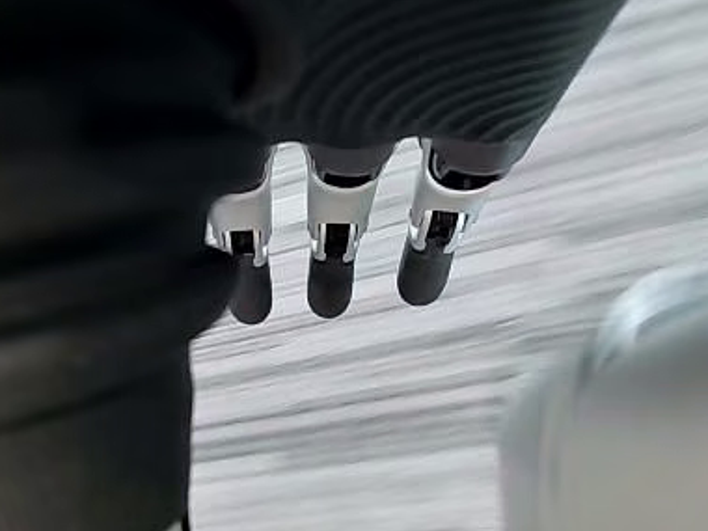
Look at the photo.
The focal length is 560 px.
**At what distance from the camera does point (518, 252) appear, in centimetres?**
58.2 centimetres.

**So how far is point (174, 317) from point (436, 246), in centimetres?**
12.4 centimetres.

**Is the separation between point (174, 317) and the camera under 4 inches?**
Yes.

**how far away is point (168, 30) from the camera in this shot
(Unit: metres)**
0.052 metres.

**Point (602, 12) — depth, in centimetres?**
8.5 centimetres.

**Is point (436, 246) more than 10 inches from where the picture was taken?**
No.

